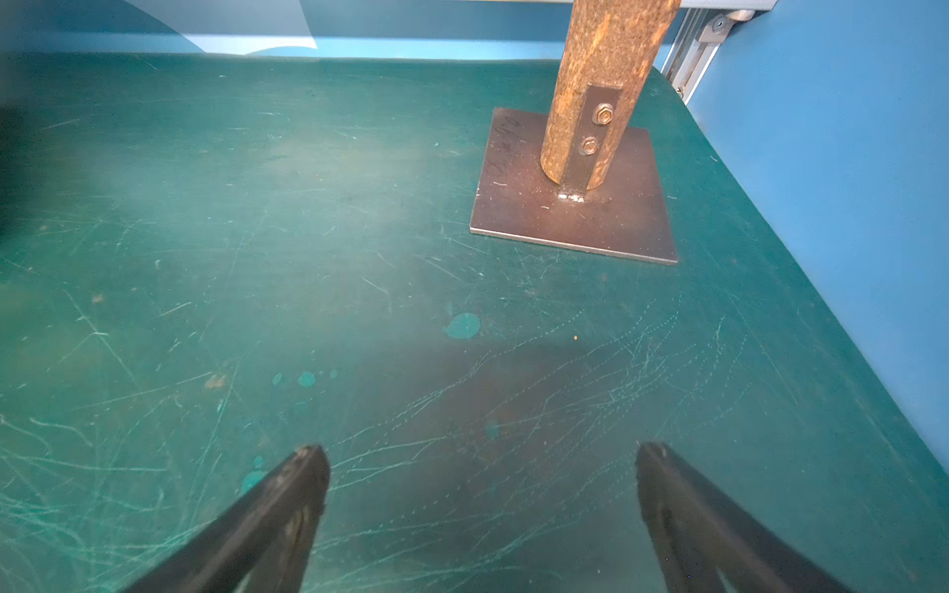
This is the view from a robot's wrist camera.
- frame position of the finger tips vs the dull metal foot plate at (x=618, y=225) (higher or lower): lower
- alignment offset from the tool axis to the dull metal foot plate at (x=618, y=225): right by 10.5 cm and up by 1.3 cm
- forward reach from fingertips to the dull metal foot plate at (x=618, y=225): 17.6 cm
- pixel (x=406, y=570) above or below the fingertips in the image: below
